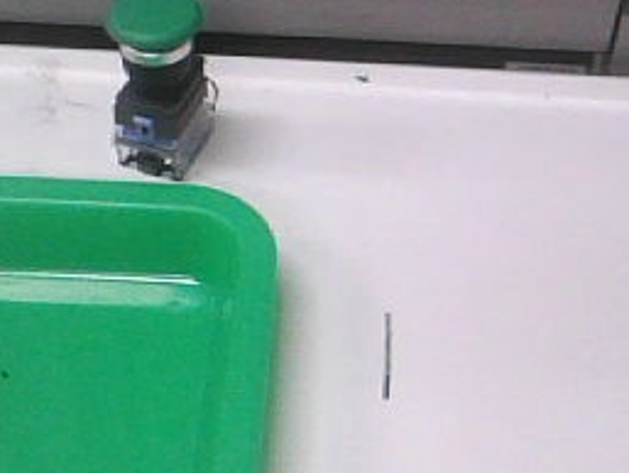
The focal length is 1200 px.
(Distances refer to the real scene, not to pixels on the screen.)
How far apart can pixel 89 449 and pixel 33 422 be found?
0.91 inches

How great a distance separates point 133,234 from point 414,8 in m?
0.177

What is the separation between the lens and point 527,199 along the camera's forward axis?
50.8cm

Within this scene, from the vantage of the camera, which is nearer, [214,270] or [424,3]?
[214,270]

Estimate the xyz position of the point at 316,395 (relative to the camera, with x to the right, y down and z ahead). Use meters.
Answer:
(0.001, 0.056, 0.441)

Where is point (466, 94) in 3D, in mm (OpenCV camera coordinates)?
(70, -65, 553)

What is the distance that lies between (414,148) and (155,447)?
0.587 ft

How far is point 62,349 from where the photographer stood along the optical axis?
0.449 metres

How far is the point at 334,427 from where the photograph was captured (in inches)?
17.03

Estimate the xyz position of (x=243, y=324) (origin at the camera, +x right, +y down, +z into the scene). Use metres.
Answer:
(-0.025, 0.030, 0.427)

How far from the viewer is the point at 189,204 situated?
1.504 ft

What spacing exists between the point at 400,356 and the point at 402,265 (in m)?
0.043

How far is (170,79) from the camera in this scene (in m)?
0.479

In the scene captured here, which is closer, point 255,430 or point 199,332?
point 255,430

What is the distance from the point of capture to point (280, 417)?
0.434 metres

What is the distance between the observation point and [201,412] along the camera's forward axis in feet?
1.419

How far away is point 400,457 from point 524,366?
61 mm

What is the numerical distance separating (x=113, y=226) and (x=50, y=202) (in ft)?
0.083

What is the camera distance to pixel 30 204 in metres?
0.458

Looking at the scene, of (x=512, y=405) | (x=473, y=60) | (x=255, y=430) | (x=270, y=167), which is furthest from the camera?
(x=473, y=60)

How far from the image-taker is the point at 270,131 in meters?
0.534

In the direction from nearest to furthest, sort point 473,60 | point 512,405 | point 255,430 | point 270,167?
point 255,430, point 512,405, point 270,167, point 473,60
